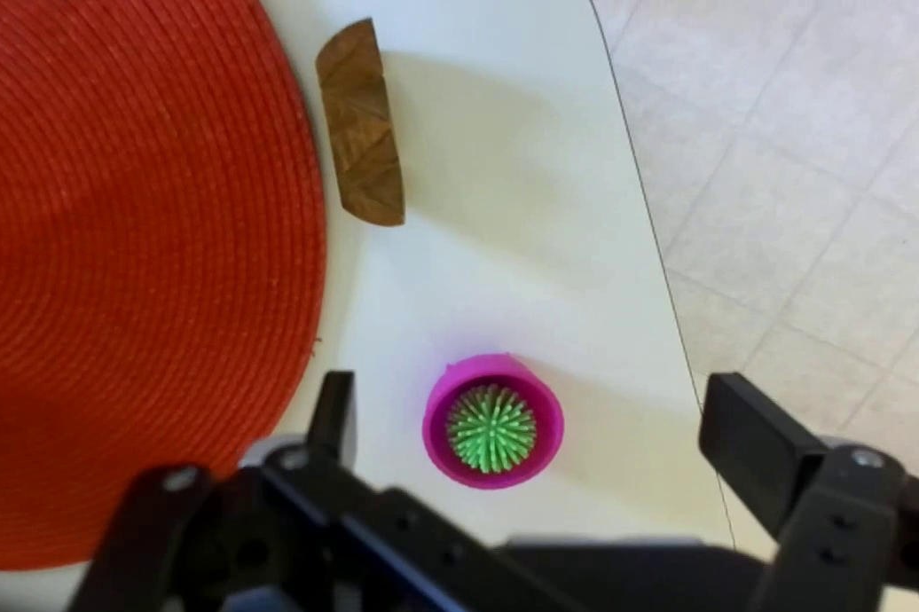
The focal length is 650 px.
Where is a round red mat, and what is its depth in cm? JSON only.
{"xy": [61, 221], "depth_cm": 27.9}
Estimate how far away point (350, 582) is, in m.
0.096
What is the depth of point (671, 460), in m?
0.332
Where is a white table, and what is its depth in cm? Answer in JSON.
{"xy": [514, 283], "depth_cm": 29.5}
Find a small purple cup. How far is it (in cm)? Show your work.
Pixel: (493, 365)
Opposite edges: (437, 381), (545, 467)
Apparent size = sqrt((545 - 437)**2 + (467 - 381)**2) = 138 px
True size ~ 6.0 cm
Depth = focal length * true size / apparent size = 650 * 6.0 / 138 = 28.3 cm
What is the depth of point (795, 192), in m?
1.010
